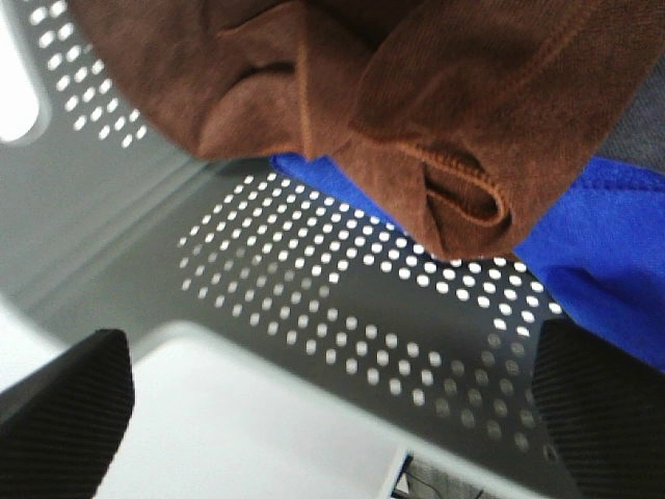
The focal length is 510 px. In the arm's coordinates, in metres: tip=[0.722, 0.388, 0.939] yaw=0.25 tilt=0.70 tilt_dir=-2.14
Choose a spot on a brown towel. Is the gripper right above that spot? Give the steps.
Brown towel: at (416, 93)
Spot straight below the gripper: (497, 119)
Offset right in the picture ≈ -0.024 m
Offset up in the picture ≈ 0.013 m
Picture right, in the arm's axes = (cos(yaw), sin(yaw)) = (cos(0.25), sin(0.25)) = (0.969, 0.247)
Picture up, in the arm's axes = (-sin(yaw), cos(yaw)) = (-0.247, 0.969)
Move = offset right · picture right + offset up · picture up = -0.024 · (0.969, 0.247) + 0.013 · (-0.247, 0.969) = (-0.026, 0.007) m
Goal = tip + move = (0.722, 0.388) + (-0.026, 0.007) = (0.696, 0.395) m
Distance to move = √((-0.026)² + 0.007²) = 0.027 m
Lined up (within 0.02 m)? 0.027 ≥ 0.02, so no
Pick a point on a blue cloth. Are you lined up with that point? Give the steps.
Blue cloth: at (613, 259)
Spot straight below the gripper: (497, 119)
Offset right in the picture ≈ 0.062 m
Offset up in the picture ≈ -0.059 m
Picture right, in the arm's axes = (cos(yaw), sin(yaw)) = (cos(0.25), sin(0.25)) = (0.969, 0.247)
Picture up, in the arm's axes = (-sin(yaw), cos(yaw)) = (-0.247, 0.969)
Move = offset right · picture right + offset up · picture up = 0.062 · (0.969, 0.247) + (-0.059) · (-0.247, 0.969) = (0.075, -0.042) m
Goal = tip + move = (0.722, 0.388) + (0.075, -0.042) = (0.797, 0.346) m
Distance to move = √(0.075² + (-0.042)²) = 0.086 m
Lined up (within 0.02 m)? 0.086 ≥ 0.02, so no
